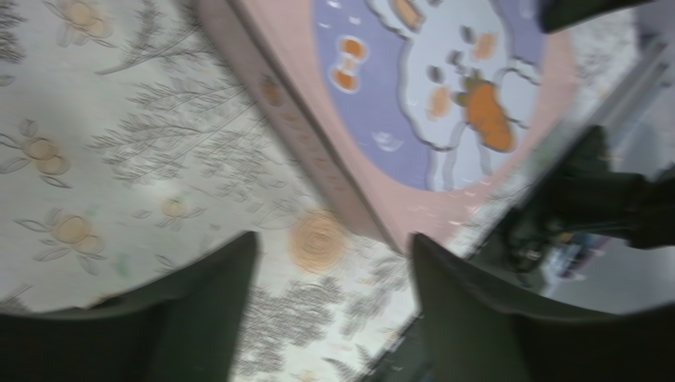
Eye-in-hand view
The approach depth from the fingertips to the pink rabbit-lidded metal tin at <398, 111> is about six centimetres.
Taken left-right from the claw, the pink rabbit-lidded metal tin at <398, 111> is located three centimetres right.
